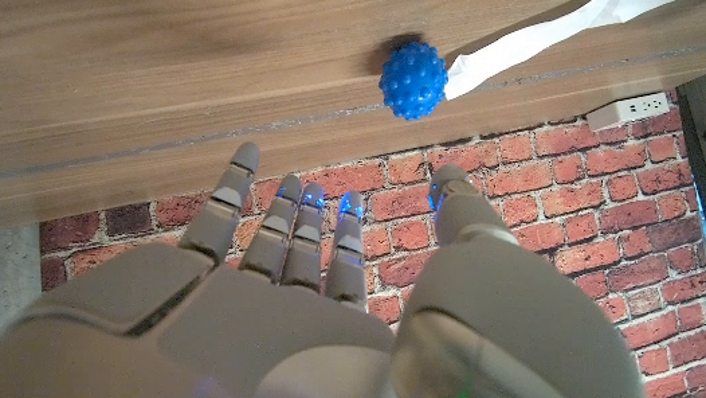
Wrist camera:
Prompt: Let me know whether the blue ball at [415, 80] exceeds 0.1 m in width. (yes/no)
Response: No

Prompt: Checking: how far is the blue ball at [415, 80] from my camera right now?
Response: Roughly 0.250 m from the viewpoint.

